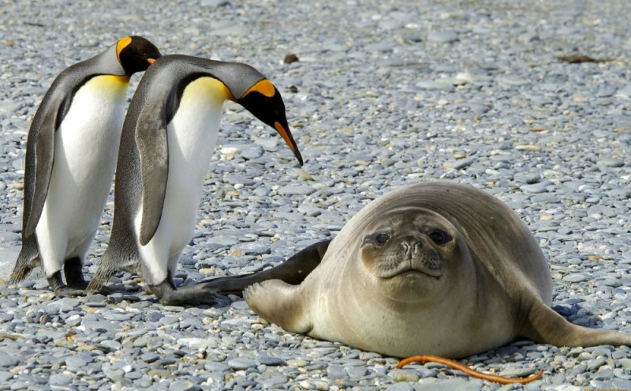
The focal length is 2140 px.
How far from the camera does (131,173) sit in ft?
31.2

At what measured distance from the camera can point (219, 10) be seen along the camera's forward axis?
84.0 feet

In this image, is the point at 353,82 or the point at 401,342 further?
the point at 353,82

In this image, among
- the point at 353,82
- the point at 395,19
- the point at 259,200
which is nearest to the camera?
the point at 259,200

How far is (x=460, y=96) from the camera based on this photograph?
63.5 ft

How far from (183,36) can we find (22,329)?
1469 cm

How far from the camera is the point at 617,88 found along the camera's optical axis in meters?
20.3

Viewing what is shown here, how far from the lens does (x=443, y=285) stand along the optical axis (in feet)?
25.1

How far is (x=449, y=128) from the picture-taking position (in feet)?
57.6

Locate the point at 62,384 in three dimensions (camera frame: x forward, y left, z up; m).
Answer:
(7.48, 0.89, -0.66)

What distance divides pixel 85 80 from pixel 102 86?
128 millimetres

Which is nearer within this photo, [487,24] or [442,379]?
[442,379]

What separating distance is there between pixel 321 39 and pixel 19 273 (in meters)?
13.2

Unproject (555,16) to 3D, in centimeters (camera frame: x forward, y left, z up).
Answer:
(2703, -304, 226)

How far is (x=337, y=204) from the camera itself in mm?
13914

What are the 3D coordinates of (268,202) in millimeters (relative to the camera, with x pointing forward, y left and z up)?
(13820, 304, -46)

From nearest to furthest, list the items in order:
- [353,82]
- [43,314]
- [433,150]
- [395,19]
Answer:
[43,314], [433,150], [353,82], [395,19]

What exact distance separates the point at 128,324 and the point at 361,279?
144 cm

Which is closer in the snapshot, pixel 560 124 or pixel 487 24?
pixel 560 124

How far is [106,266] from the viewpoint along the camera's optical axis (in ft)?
31.6

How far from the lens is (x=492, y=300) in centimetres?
817

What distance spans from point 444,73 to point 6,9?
21.3 ft

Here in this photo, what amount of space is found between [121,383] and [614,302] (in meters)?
3.01
